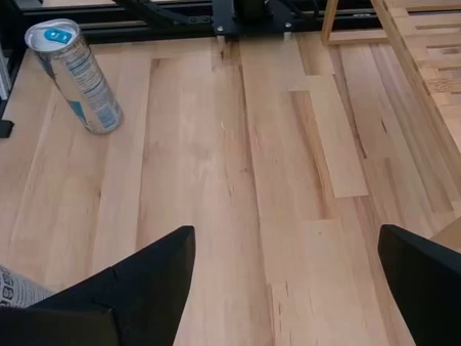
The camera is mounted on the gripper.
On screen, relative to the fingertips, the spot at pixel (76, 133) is higher.
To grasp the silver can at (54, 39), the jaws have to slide left.
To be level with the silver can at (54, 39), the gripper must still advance 10.2 in.
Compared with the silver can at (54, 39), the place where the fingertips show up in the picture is lower.
